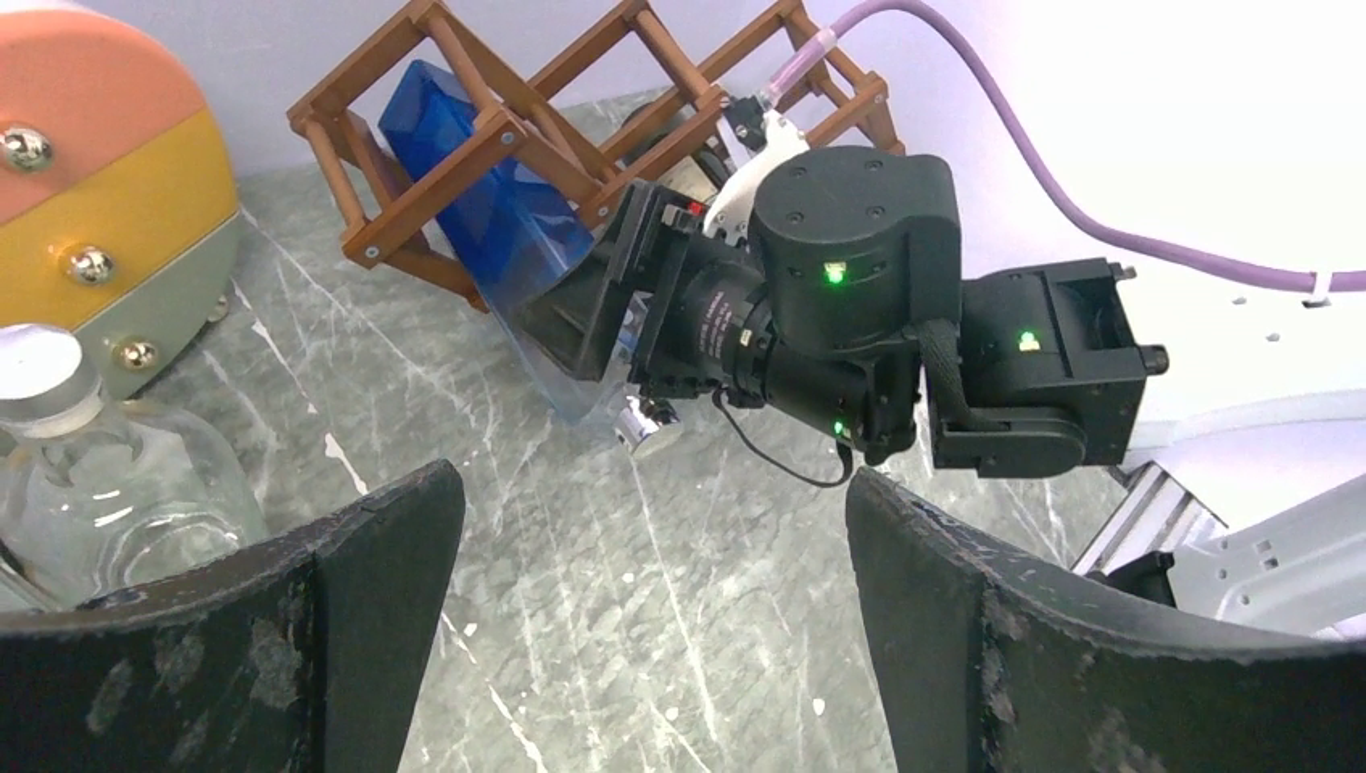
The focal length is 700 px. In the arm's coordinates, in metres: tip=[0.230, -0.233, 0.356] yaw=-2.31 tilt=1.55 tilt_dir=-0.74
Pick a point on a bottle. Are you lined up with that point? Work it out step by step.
Bottle: at (129, 503)
Going straight down, the gripper lands at: (497, 762)
Offset right in the picture ≈ -0.182 m
Offset up in the picture ≈ 0.063 m
Picture right, in the arm's axes = (cos(yaw), sin(yaw)) = (cos(-2.31), sin(-2.31)) = (-0.674, -0.739)
Picture up, in the arm's axes = (-sin(yaw), cos(yaw)) = (0.739, -0.674)
Move = offset right × picture right + offset up × picture up = -0.182 × (-0.674, -0.739) + 0.063 × (0.739, -0.674) = (0.169, 0.092) m
New position = tip + move = (0.230, -0.233) + (0.169, 0.092) = (0.399, -0.141) m
Distance to move = √(0.169² + 0.092²) = 0.192 m
Lined up (within 0.02 m)? 0.192 ≥ 0.02, so no
